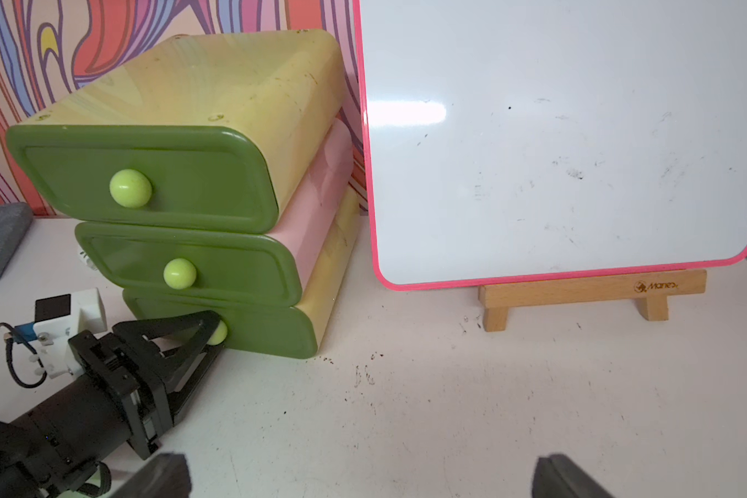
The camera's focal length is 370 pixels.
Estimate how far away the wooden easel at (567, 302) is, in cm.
32.4
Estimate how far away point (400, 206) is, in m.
0.34
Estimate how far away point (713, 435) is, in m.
0.29
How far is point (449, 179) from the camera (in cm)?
33.5
